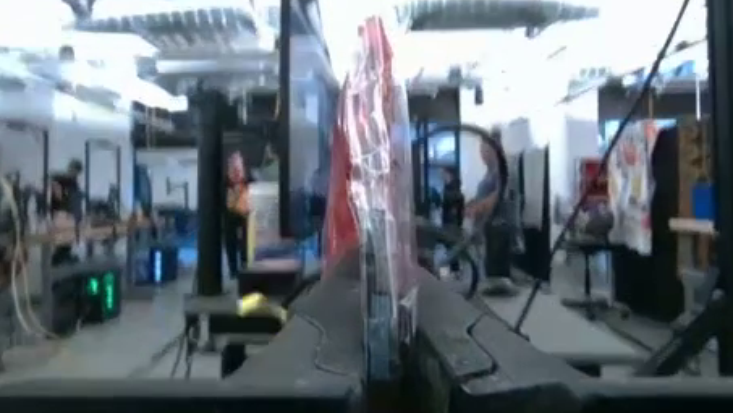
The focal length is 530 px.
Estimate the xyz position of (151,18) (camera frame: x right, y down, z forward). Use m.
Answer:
(-1.802, -1.571, 4.194)

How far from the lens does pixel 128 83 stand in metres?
5.013

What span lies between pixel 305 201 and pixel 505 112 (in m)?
4.324

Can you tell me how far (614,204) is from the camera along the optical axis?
4.776 meters

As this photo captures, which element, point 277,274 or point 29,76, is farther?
point 29,76

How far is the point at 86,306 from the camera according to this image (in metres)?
4.449

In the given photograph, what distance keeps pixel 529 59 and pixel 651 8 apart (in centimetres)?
100.8

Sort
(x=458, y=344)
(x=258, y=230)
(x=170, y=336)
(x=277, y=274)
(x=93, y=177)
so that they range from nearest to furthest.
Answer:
(x=458, y=344) < (x=277, y=274) < (x=258, y=230) < (x=170, y=336) < (x=93, y=177)

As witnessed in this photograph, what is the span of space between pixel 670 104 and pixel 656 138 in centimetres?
96.5

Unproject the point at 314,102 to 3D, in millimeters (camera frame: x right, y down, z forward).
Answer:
(-107, -212, 1060)

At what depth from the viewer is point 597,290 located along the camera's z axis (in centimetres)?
506.4

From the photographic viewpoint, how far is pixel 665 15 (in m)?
4.501

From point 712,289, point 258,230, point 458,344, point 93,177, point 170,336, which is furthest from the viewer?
point 93,177

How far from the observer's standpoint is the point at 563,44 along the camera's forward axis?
4.838m

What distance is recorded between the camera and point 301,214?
3.008 ft

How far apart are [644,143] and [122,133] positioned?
472.6cm

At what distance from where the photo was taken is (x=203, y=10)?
415.4cm

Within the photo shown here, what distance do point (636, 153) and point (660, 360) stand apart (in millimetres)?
4435

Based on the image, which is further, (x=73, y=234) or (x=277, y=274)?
(x=73, y=234)

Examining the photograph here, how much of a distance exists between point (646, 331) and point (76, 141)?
5235mm

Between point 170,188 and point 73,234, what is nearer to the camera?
point 73,234

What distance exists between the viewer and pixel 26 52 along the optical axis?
464.8 centimetres

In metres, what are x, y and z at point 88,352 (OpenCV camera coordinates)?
(-2.055, 1.077, 3.734)
